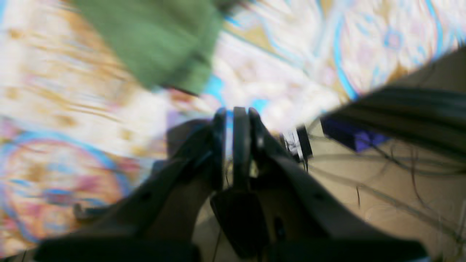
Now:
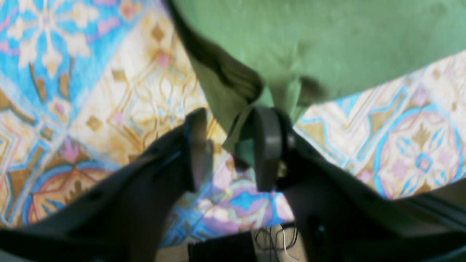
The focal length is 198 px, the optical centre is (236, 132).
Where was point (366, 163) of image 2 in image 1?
[325, 58]
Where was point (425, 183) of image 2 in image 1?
[399, 64]
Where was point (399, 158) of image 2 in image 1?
[362, 41]
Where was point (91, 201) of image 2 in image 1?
on the gripper
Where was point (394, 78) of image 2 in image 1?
out of view
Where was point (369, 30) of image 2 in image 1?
out of view
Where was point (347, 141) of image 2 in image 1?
[296, 35]
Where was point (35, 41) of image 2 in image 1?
out of view
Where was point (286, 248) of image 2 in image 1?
hidden
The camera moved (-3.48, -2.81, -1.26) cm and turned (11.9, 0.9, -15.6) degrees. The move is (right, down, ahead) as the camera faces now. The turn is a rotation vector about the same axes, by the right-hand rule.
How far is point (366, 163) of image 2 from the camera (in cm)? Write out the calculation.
Same point in image 1: (325, 58)
Lens distortion: small
Corrected for the turn = (325, 58) rotated by (-11.9, -0.9, 15.6) degrees = (328, 126)
Shift in x = 328 - 366 = -38 px
Pixels from centre = 328 - 236 = 92 px
Depth = (focal length * move right - pixels from centre * move ahead) / shift = (198 * (-3.48) - 92 * (-1.26)) / (-38) = (-689.04 - (-115.92)) / (-38) = -573.12 / (-38) = 15.1 cm
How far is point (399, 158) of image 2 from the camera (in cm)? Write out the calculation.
Same point in image 1: (362, 41)
Lens distortion: small
Corrected for the turn = (362, 41) rotated by (-11.9, -0.9, 15.6) degrees = (365, 121)
Shift in y = 121 - 158 = -37 px
Pixels from centre = 121 - 132 = -11 px
Depth = (focal length * move down - pixels from centre * move ahead) / shift = (198 * (-2.81) - (-11) * (-1.26)) / (-37) = (-556.38 - 13.86) / (-37) = -570.24 / (-37) = 15.4 cm
